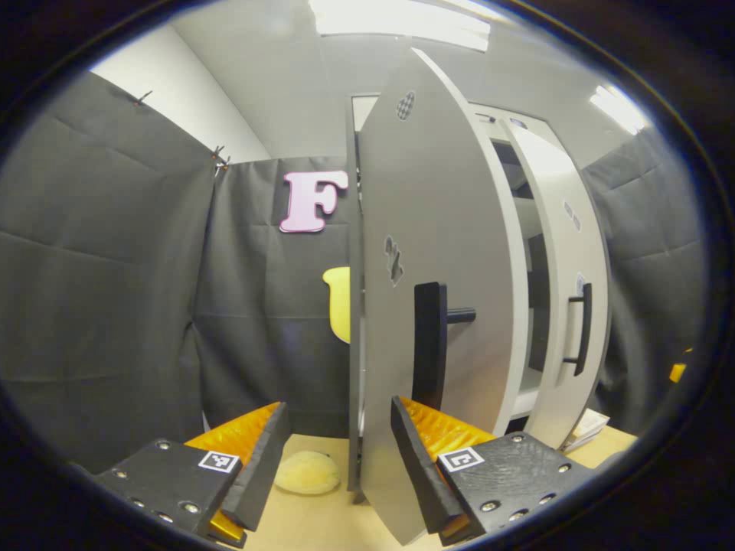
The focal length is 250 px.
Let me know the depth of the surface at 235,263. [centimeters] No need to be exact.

87 cm

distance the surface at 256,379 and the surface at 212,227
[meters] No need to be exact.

0.75 m

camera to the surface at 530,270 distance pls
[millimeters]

654 mm

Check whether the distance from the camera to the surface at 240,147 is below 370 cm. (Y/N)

Y

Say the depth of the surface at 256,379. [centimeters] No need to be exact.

76 cm

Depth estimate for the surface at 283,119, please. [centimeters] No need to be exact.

225 cm

